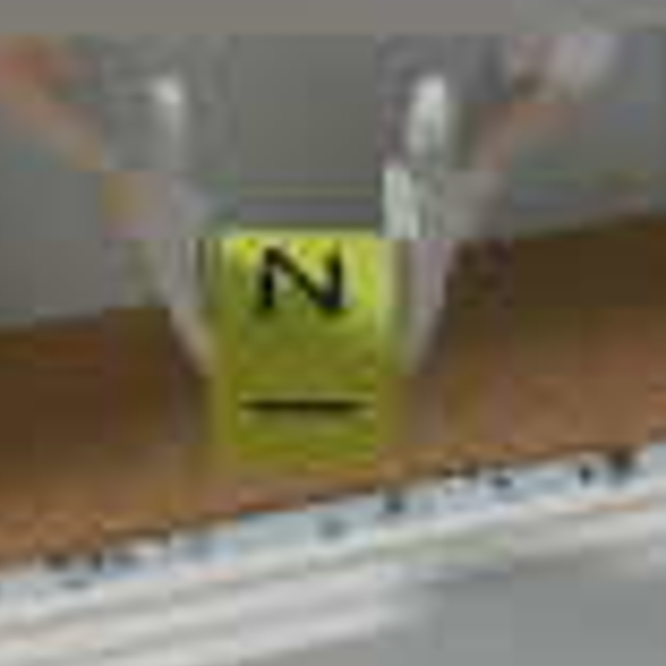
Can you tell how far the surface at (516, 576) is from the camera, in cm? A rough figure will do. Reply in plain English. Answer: Seen from the camera, the surface at (516, 576) lies at a depth of 22 cm.
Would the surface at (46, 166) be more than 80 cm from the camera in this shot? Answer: no
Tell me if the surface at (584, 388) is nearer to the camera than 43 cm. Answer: yes
